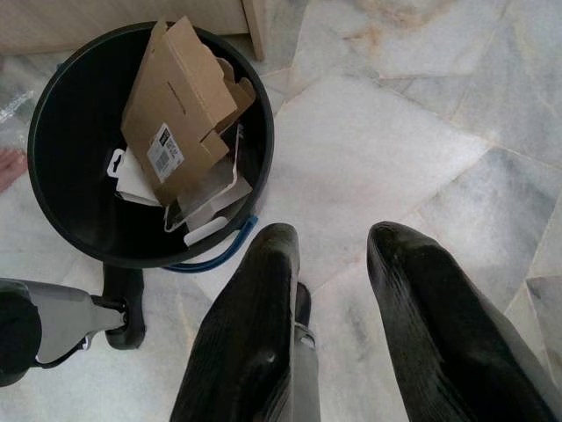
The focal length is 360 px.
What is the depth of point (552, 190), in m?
0.636
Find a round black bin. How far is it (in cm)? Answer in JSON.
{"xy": [116, 223], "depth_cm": 50.7}
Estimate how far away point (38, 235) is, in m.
0.680
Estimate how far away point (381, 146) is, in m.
0.653
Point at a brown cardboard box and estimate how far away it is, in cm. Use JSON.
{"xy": [182, 105], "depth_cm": 37.6}
